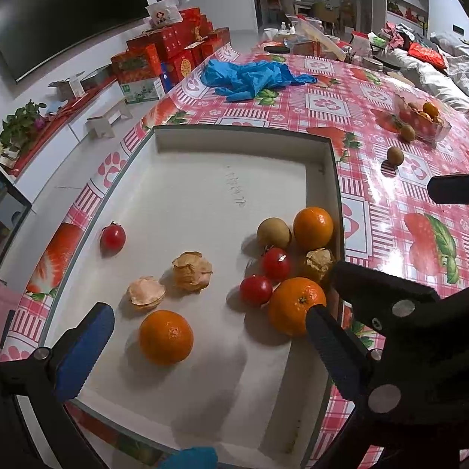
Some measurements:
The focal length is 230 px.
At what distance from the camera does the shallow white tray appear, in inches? about 9.6in
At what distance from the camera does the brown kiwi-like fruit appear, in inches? about 6.6in
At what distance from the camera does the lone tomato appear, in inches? about 7.8in
